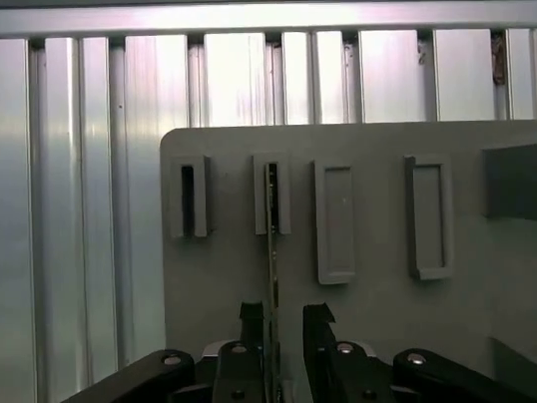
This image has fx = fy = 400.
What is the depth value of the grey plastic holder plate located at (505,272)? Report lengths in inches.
Estimated at 7.7 in.

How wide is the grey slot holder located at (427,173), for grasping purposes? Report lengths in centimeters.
It measures about 2.1 cm.

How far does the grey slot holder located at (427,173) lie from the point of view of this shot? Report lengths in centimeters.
18.6 cm, roughly.

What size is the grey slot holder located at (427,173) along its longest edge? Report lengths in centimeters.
Roughly 5.8 cm.

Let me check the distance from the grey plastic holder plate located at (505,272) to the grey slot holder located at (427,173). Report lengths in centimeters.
About 6.7 cm, straight-line.

